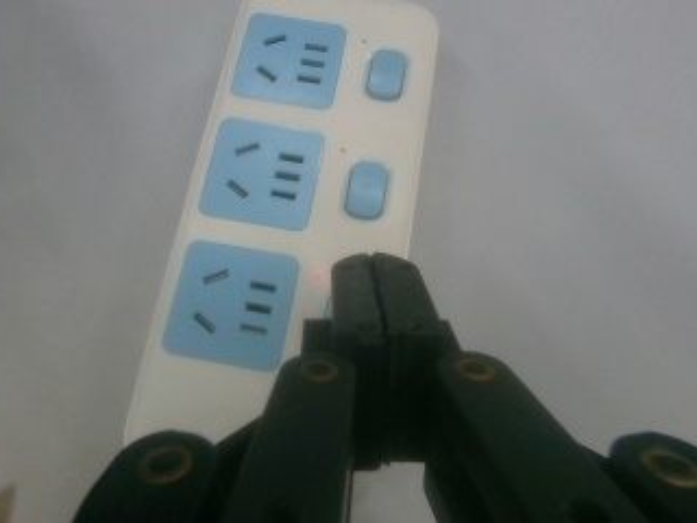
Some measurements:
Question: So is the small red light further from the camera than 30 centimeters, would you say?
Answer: no

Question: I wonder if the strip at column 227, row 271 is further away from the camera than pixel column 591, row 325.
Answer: no

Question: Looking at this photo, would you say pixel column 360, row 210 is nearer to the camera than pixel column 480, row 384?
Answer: no

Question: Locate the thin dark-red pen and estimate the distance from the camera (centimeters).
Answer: thin dark-red pen not visible

